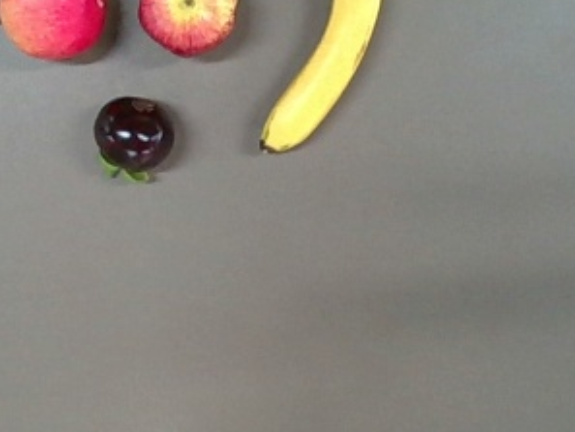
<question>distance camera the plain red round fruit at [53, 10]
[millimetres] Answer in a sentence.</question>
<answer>The z-distance from the camera to the plain red round fruit at [53, 10] is 530 millimetres.</answer>
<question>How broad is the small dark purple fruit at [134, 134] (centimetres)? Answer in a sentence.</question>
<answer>In reality, the small dark purple fruit at [134, 134] is 6.0 centimetres wide.</answer>
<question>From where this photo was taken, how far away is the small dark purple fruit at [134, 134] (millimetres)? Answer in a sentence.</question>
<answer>The small dark purple fruit at [134, 134] sits 560 millimetres from the camera.</answer>
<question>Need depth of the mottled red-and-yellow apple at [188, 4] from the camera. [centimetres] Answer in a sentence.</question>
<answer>Along the camera's viewing axis, the mottled red-and-yellow apple at [188, 4] is 53.1 centimetres out.</answer>
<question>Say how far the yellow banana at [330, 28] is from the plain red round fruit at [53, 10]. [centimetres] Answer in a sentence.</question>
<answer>distance from the yellow banana at [330, 28] to the plain red round fruit at [53, 10] is roughly 20.2 centimetres</answer>
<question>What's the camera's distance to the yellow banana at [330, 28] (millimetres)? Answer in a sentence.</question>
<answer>The yellow banana at [330, 28] is at a depth of 555 millimetres.</answer>
